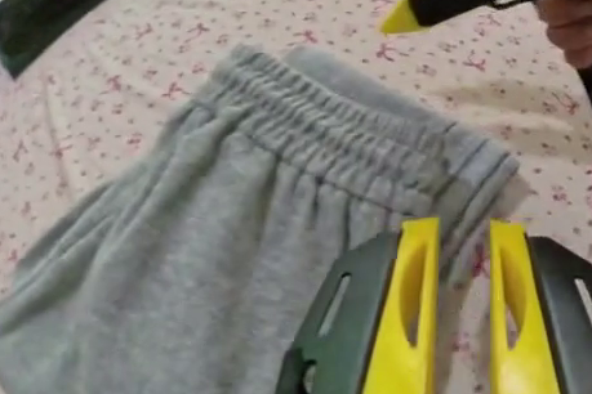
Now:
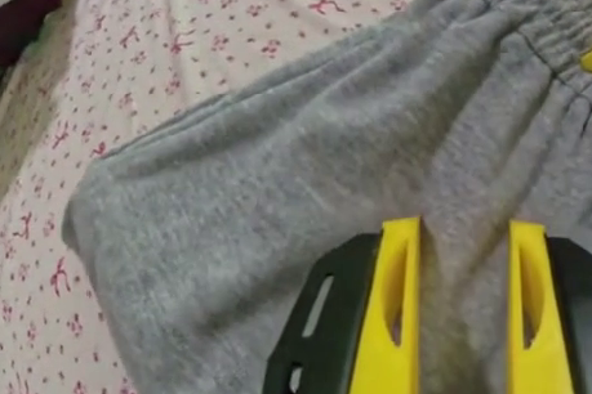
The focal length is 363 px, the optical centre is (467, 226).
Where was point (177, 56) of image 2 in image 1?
[60, 160]
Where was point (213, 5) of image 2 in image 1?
[84, 109]
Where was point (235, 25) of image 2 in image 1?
[103, 125]
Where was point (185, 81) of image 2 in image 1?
[70, 182]
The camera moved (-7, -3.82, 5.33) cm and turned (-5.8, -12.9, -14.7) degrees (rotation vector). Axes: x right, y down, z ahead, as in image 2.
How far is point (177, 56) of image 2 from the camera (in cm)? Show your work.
In image 1: (60, 160)
Lens distortion: too large to triangulate
Depth ≈ 31.6 cm
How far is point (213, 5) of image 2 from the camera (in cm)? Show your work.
In image 1: (84, 109)
Lens distortion: too large to triangulate
Depth ≈ 34.2 cm
